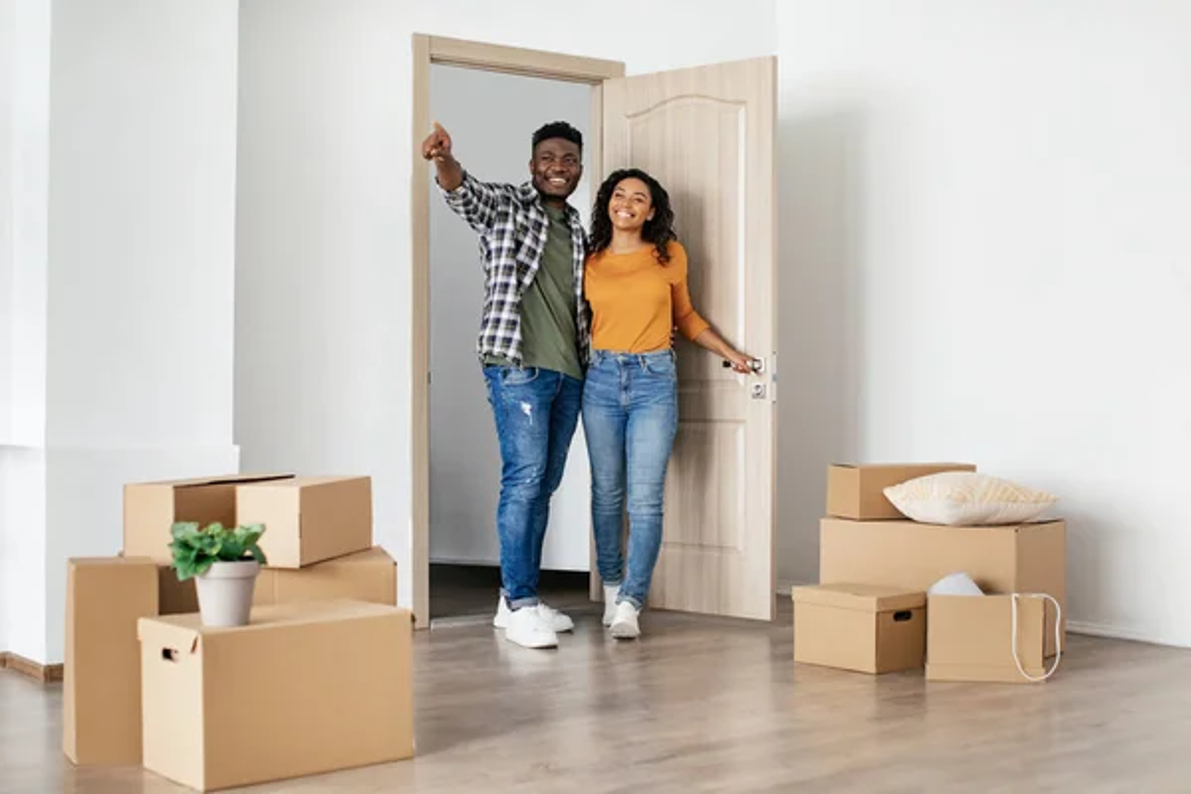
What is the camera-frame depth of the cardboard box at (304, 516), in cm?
292.0
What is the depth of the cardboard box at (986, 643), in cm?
354.1
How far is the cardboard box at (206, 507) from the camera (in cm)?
292.2
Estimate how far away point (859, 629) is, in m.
3.699
